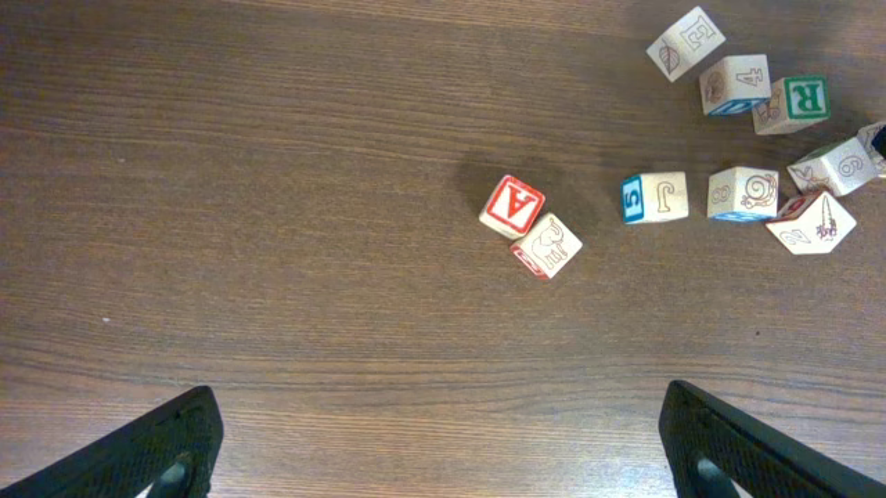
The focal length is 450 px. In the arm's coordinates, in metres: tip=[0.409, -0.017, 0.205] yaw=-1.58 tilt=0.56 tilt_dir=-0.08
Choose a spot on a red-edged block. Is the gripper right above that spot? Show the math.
Red-edged block: pixel (515, 202)
Where the gripper would land: (428, 331)
Gap right in the image ≈ 0.054 m
Gap up in the image ≈ 0.085 m
Image right, in the arm's axes = (cos(yaw), sin(yaw)) = (cos(-1.58), sin(-1.58)) = (-0.009, -1.000)
Image up, in the arm's axes = (-sin(yaw), cos(yaw)) = (1.000, -0.009)
Move = gap right · image right + gap up · image up = 0.054 · (-0.009, -1.000) + 0.085 · (1.000, -0.009) = (0.085, -0.055) m
New position = tip + move = (0.409, -0.017) + (0.085, -0.055) = (0.494, -0.072) m
Distance to move = √(0.085² + (-0.055)²) = 0.101 m
Lined up (within 0.02 m)? 0.101 ≥ 0.02, so no
